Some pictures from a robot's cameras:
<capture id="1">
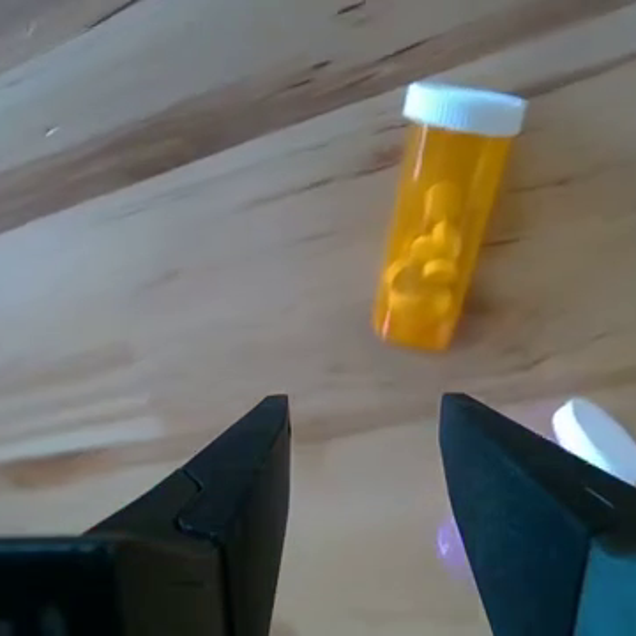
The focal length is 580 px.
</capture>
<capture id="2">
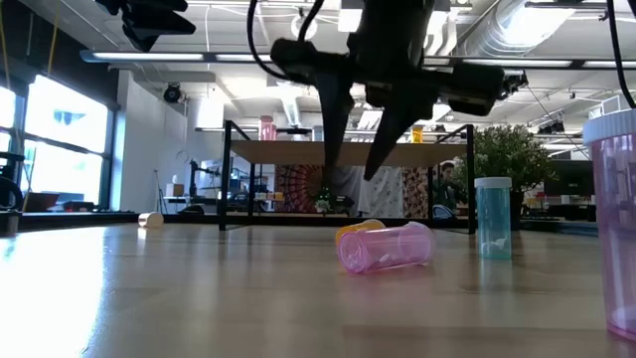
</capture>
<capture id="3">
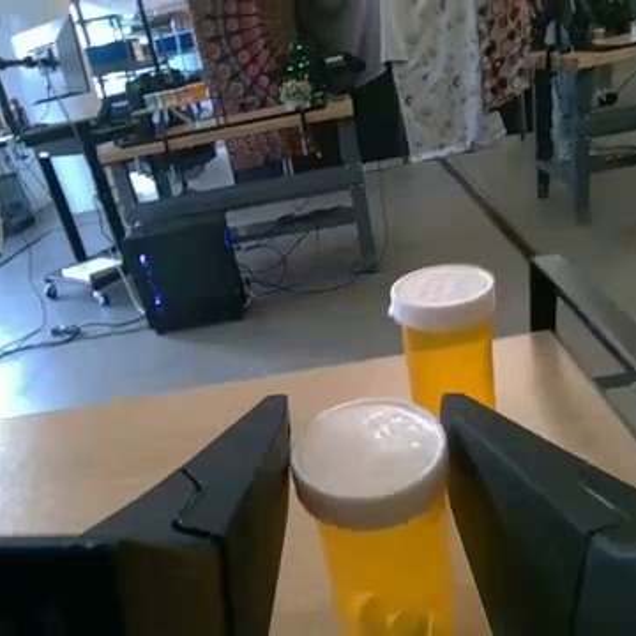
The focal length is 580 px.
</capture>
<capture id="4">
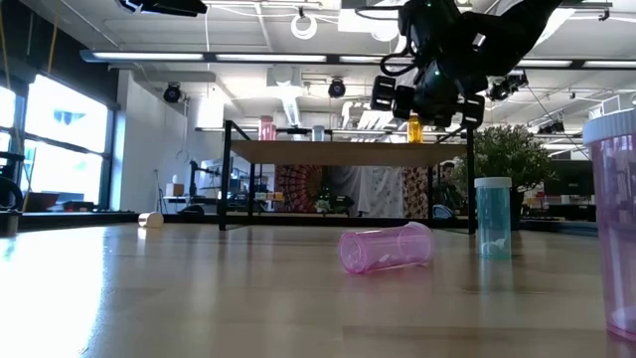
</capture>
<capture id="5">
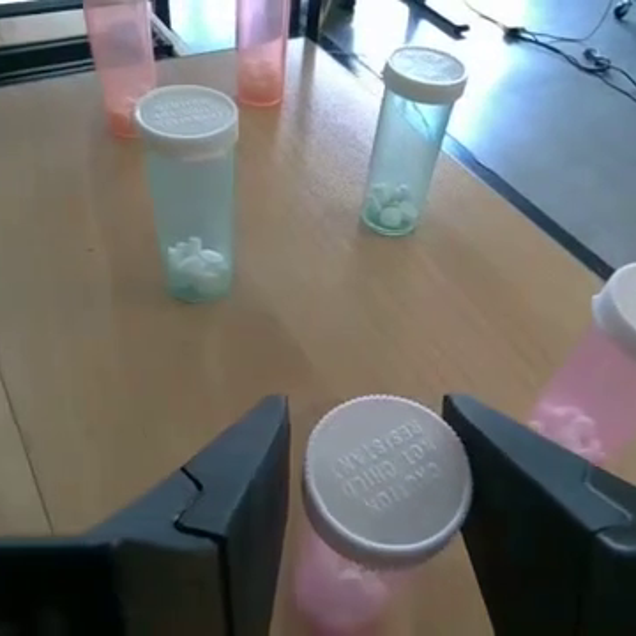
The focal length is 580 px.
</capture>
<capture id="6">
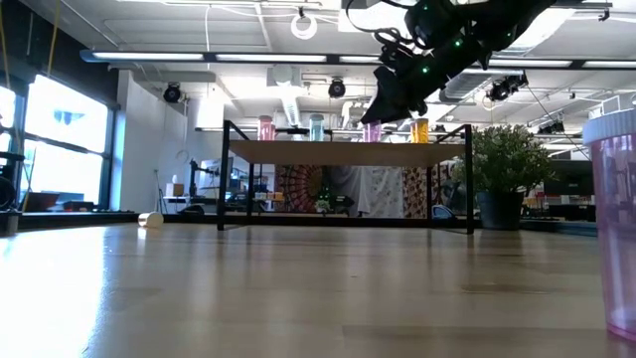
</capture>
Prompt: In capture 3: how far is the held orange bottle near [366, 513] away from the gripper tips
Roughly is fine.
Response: Around 2 cm to the held orange bottle near [366, 513].

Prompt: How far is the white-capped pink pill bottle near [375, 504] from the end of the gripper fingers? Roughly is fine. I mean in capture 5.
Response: Approximately 3 cm.

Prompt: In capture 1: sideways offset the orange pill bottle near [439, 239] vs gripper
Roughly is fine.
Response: About 2 cm to the right.

